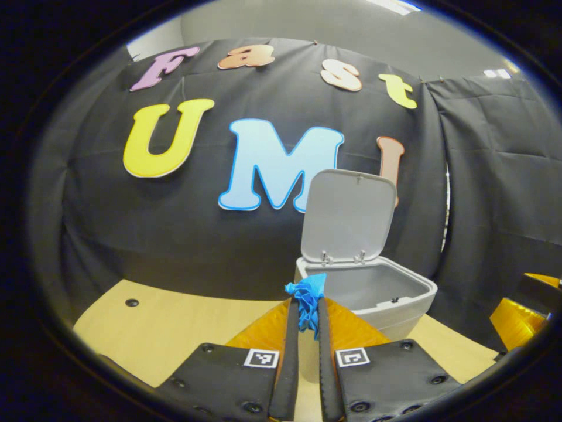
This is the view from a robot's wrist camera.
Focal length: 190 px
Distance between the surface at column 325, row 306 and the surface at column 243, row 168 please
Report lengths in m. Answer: 0.531 meters
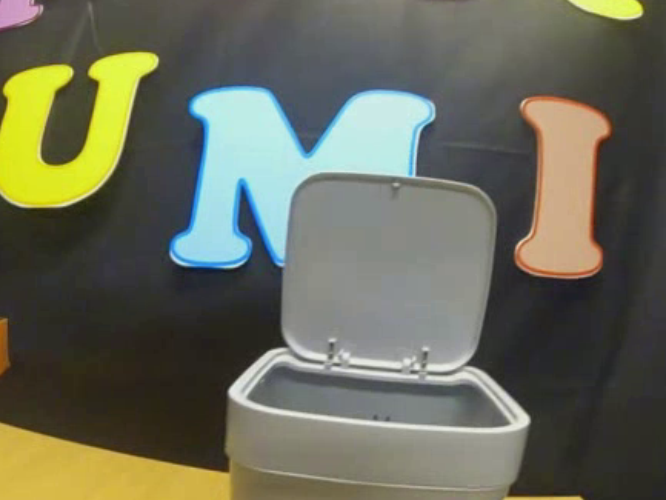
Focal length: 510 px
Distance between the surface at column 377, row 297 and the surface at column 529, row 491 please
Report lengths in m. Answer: 0.506 meters
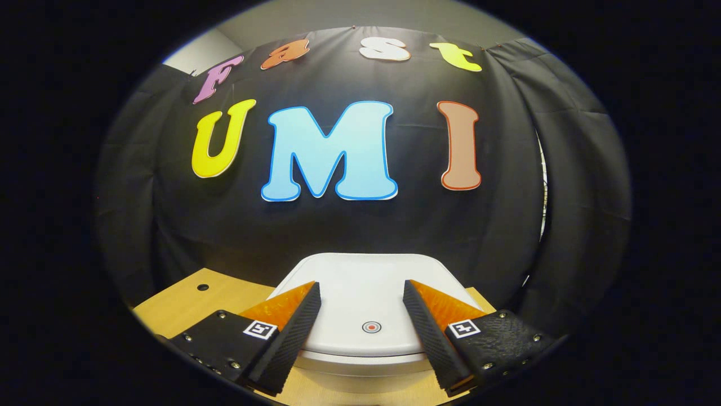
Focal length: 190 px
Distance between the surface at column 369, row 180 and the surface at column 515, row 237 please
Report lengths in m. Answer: 0.561 meters
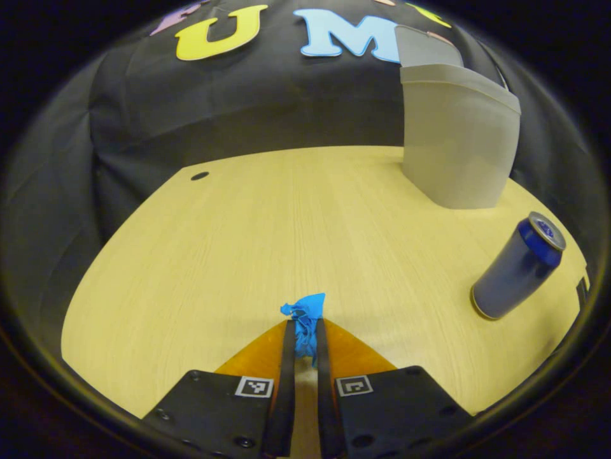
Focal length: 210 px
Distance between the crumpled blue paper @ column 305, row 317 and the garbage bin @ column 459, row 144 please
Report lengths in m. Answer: 0.347 meters
